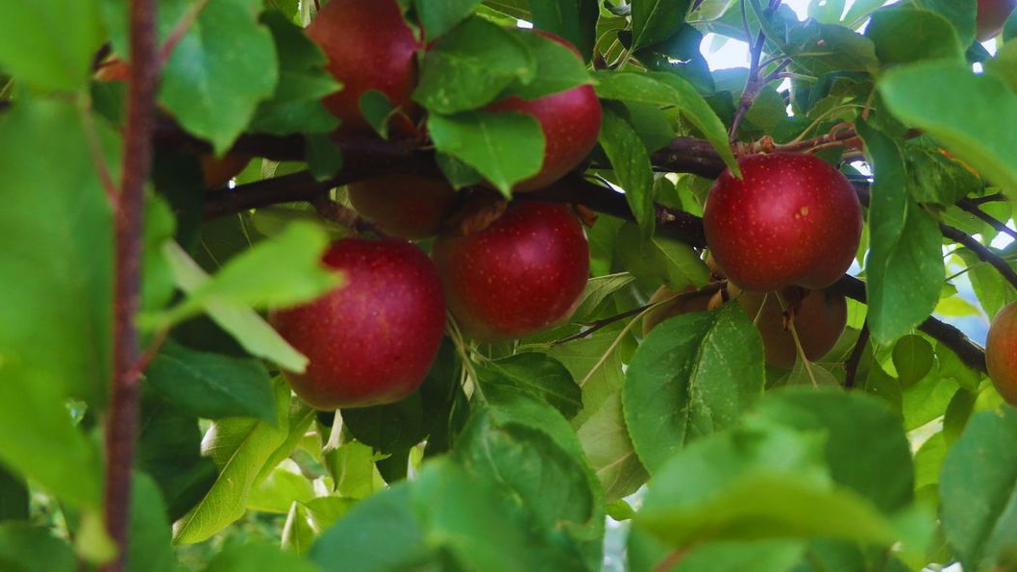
Taking the green leaf at pixel (42,242) as the reference, point (457,81) is farther away by 17.0 centimeters.
From the viewpoint of this photo, the ripe red apple at pixel (367,327) is 66.5 centimeters away.
From the viewpoint of this photo, point (294,258) is 38.4 centimeters away.
The ripe red apple at pixel (367,327) lies at a distance from the green leaf at pixel (42,242) of about 26.0 centimeters.
The camera sees point (464,257) at a depth of 72.2 centimeters.
The segment joining point (464,257) and point (457,81) has a length of 15.7 centimeters.
Seen from the camera, point (346,57) lies at a depth of 62.9 centimeters.
